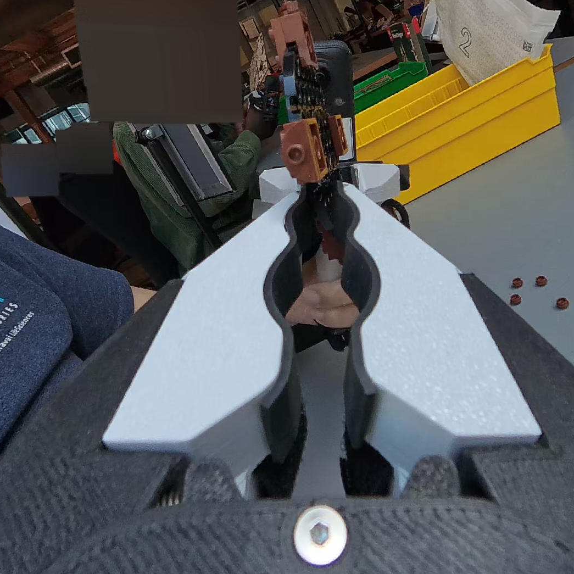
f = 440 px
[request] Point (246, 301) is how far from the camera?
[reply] 91 millimetres
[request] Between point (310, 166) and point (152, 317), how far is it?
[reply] 58 millimetres
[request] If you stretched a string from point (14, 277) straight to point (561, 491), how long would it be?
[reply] 368 millimetres
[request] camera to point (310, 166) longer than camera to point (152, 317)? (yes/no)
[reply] yes
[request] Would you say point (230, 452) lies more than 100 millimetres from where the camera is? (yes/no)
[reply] no
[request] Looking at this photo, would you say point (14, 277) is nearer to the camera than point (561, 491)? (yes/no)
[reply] no
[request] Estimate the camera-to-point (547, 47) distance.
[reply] 463 millimetres
